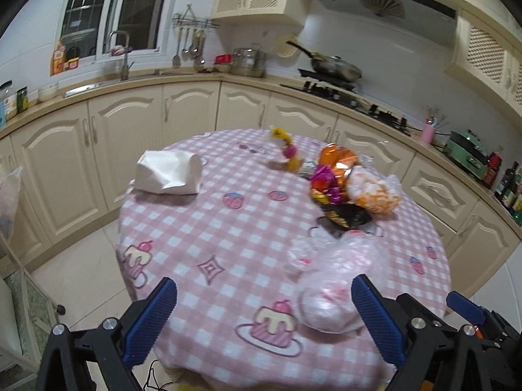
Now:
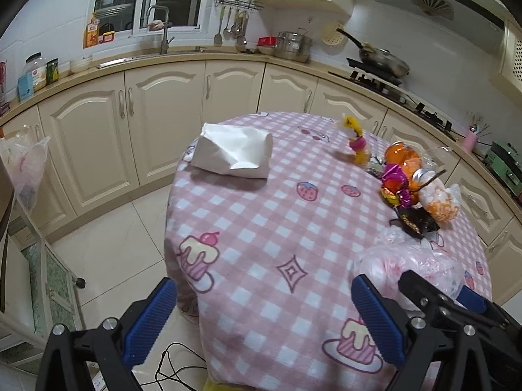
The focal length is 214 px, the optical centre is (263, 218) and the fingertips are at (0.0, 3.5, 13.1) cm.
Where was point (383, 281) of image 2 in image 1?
[298, 273]
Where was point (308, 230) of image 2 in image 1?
[229, 233]
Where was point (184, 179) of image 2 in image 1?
[130, 201]
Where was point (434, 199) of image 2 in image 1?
[362, 192]
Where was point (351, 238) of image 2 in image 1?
[270, 237]
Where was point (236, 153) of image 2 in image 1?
[169, 174]
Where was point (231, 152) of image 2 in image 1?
[165, 174]
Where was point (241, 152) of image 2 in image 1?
[173, 173]
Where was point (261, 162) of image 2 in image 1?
[187, 180]
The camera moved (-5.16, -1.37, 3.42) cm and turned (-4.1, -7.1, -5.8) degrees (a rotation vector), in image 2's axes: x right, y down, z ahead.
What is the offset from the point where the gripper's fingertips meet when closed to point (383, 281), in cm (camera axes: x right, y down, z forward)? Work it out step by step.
In image 1: (298, 273)
Lens distortion: too large to triangulate
Depth by eye ~ 14.6 cm
Right of the camera ~ 9.7 cm
Down from the camera ~ 5.0 cm
From the fingertips = (right, down, depth) - fingertips = (9.7, 5.0, 14.6) - (0.0, 3.5, 13.1) = (9.7, 1.5, 1.5) cm
Would closing now pinch that exact spot? no
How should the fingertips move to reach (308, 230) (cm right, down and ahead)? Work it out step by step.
In image 1: (229, 233)
Lens distortion: small
Without the rotation = (229, 233) rotated by (4.1, 7.1, 5.8) degrees = (255, 215)
Shift in x = 255 - 308 = -53 px
Pixels from centre = 255 - 263 = -8 px
Depth = (focal length * move right - pixels from centre * move ahead) / shift = (214 * (-5.16) - (-8) * 3.42) / (-53) = (-1104.24 - (-27.36)) / (-53) = -1076.88 / (-53) = 20.3 cm
Right of the camera ~ 4.4 cm
Down from the camera ~ 1.1 cm
From the fingertips = (right, down, depth) - fingertips = (4.4, 1.1, 20.3) - (0.0, 3.5, 13.1) = (4.4, -2.4, 7.2) cm
Would closing now pinch that exact spot? no
